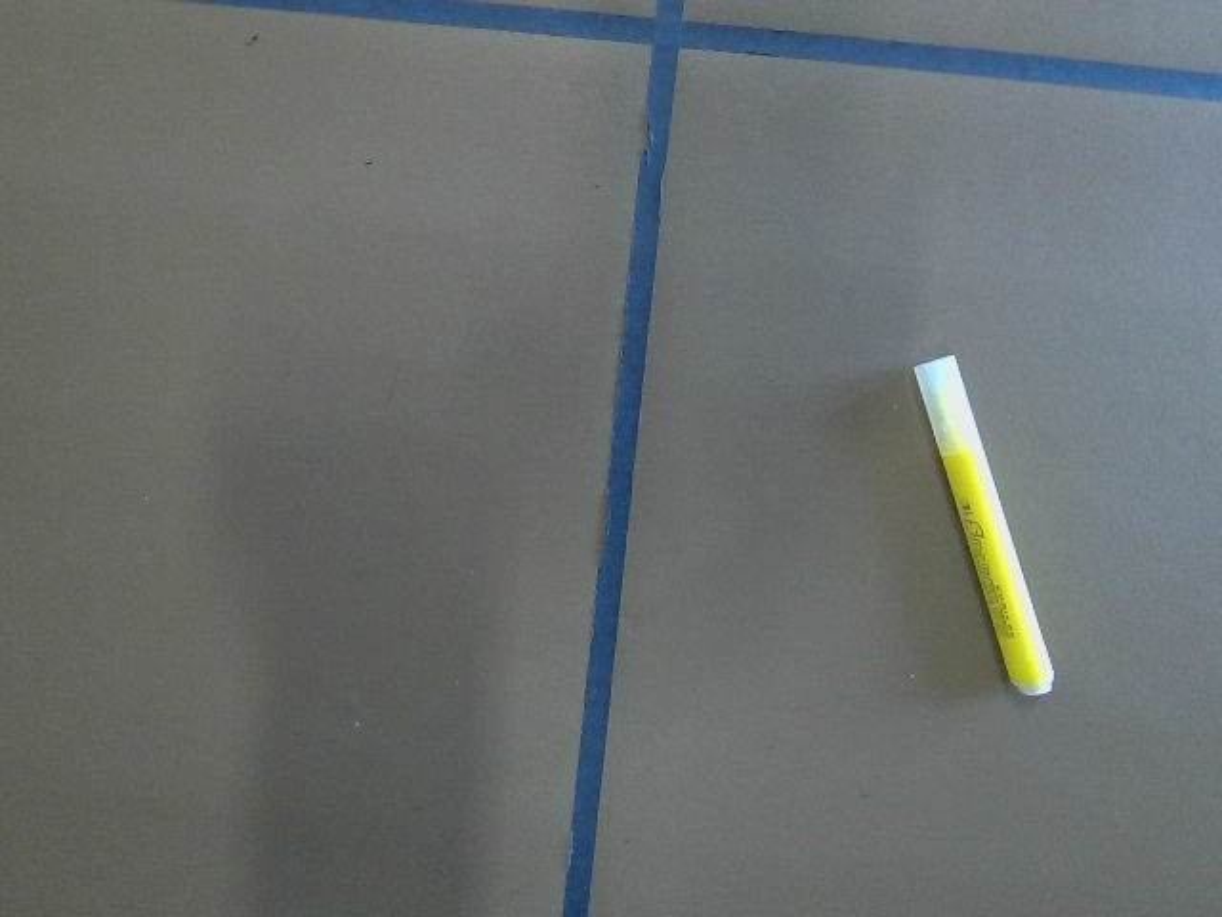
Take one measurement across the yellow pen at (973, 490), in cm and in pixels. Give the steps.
Real size: about 13.0 cm
Edges: (934, 362), (1037, 694)
Apparent size = sqrt((1037 - 934)^2 + (694 - 362)^2) = 348 px
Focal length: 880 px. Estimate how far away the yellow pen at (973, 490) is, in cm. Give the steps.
Distance from the camera = focal length * real size / apparent size = 880 * 13.0 / 348 = 32.9 cm
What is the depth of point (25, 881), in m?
0.347
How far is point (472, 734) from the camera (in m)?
0.344
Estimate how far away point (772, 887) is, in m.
0.344
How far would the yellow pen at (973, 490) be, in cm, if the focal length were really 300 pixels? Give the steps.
Distance from the camera = focal length * real size / apparent size = 300 * 13.0 / 348 = 11.2 cm
